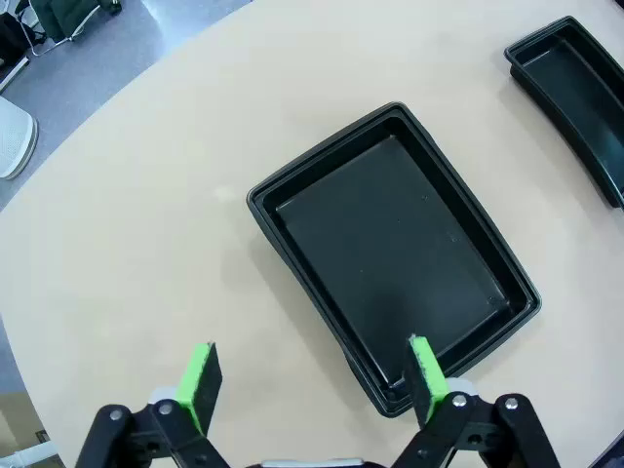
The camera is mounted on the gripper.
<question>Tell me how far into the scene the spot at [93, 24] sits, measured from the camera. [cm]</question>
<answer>153.1 cm</answer>
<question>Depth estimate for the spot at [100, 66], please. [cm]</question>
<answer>145.2 cm</answer>
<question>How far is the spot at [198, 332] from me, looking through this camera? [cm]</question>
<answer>26.3 cm</answer>
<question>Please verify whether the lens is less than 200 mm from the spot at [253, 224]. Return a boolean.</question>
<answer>false</answer>
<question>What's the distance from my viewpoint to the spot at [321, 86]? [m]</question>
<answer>0.288 m</answer>
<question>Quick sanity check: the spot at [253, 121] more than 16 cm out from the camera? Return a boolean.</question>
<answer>true</answer>
